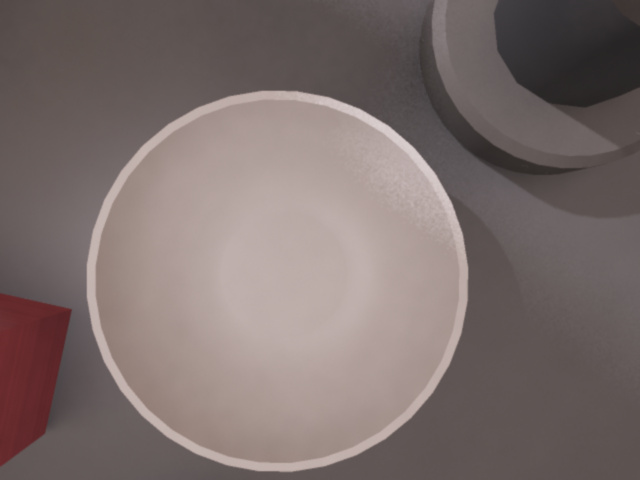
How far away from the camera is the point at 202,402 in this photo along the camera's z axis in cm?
22.3

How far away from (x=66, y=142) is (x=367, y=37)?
0.134 metres

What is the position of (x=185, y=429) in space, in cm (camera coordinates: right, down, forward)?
(-4.8, 6.8, 20.9)

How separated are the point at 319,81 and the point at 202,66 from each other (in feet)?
0.162

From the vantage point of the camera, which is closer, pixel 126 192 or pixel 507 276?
pixel 126 192

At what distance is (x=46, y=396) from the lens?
0.237m

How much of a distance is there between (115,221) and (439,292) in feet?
0.398

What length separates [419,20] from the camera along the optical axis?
0.243 meters

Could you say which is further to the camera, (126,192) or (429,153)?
(429,153)

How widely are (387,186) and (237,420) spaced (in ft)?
0.350

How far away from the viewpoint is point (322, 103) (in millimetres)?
203

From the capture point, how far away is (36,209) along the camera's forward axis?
0.244 metres

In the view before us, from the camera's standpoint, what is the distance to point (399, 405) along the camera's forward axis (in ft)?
0.688

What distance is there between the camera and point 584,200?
244 mm

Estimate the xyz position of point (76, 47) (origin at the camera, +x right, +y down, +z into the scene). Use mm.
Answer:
(-102, -81, 243)

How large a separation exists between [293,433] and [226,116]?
12.0cm

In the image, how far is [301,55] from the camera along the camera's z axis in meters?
0.243

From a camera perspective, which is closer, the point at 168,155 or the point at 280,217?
the point at 168,155

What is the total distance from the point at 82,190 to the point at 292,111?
0.325 ft

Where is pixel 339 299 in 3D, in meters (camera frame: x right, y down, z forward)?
(0.008, 0.025, 0.241)

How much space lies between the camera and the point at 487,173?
24.4 centimetres
